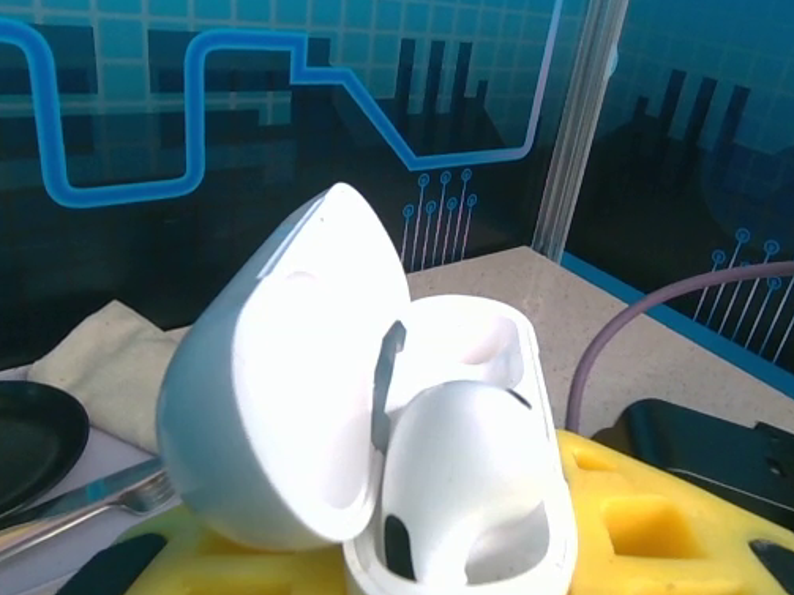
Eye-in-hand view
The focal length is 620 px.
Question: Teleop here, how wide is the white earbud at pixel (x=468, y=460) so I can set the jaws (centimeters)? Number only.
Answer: 2

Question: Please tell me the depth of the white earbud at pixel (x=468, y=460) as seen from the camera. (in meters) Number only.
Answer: 0.07

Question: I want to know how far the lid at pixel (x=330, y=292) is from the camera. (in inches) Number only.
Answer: 3

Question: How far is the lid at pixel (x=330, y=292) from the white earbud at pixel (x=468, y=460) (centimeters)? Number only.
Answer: 3

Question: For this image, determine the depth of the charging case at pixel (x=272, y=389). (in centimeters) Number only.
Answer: 6

